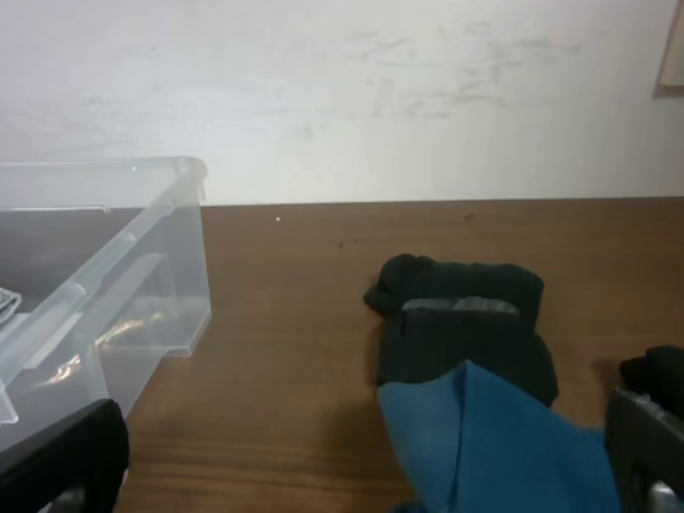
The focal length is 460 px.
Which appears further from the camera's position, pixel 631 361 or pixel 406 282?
pixel 406 282

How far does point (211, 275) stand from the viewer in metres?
0.482

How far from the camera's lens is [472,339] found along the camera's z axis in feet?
1.040

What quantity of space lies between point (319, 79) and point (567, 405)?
430 mm

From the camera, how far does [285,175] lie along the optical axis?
2.014 feet

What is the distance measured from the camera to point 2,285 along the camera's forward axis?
433 mm

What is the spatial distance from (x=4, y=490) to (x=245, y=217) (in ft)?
1.814

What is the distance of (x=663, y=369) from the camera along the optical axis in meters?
0.279

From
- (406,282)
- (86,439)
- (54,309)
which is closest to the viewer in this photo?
(86,439)

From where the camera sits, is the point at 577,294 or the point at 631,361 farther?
the point at 577,294

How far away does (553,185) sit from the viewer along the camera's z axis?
1.968ft

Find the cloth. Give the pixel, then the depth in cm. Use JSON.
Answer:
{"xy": [506, 442], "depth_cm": 20.4}

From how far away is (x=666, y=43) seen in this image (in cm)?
50.4

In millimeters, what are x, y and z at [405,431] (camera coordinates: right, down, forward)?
(29, 80, 211)

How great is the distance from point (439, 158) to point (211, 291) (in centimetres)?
32.8

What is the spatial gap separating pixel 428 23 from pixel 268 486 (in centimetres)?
48.1

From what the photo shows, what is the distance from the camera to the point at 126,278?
0.273 m

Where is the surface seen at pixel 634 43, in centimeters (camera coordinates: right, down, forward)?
(32.6, -23.7, 50.6)
